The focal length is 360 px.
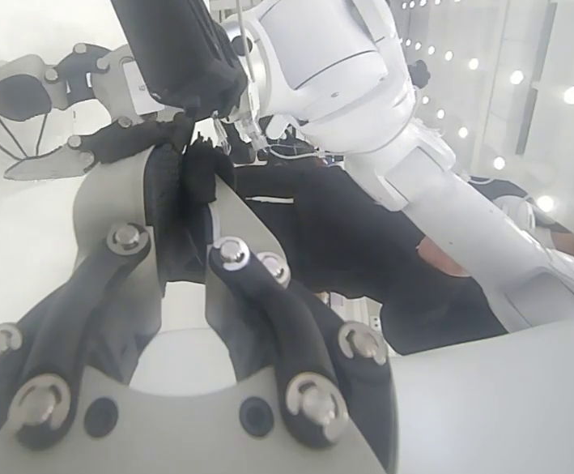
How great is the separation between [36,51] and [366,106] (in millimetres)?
296

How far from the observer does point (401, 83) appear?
316 mm

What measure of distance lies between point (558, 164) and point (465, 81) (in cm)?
175.7

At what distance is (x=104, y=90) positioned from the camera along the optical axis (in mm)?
209

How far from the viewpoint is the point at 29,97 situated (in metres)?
0.194

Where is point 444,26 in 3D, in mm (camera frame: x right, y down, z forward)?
(2498, -3464, 6168)

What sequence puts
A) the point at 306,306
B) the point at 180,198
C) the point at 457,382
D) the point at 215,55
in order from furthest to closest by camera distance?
the point at 457,382 → the point at 215,55 → the point at 180,198 → the point at 306,306

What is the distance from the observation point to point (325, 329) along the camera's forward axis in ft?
0.286

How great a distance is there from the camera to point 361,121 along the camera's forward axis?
33.2 cm

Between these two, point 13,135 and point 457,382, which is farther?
point 457,382

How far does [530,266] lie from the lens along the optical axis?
1.800ft

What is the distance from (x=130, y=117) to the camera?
0.212 meters

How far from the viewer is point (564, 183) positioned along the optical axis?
5.278m

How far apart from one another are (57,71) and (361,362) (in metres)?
0.240

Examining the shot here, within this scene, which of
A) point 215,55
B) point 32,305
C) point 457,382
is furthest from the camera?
point 457,382

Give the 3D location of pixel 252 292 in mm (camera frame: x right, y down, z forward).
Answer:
(-9, 12, 86)

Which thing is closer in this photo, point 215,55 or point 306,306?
point 306,306

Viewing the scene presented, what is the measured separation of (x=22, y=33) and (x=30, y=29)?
12 mm

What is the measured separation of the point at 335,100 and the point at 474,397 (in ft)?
0.957

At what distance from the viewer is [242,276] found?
0.088 meters

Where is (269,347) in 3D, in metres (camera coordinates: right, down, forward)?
(-0.005, 0.021, 0.081)

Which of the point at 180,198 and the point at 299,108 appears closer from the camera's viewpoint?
the point at 180,198

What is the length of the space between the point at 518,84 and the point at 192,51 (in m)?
6.613
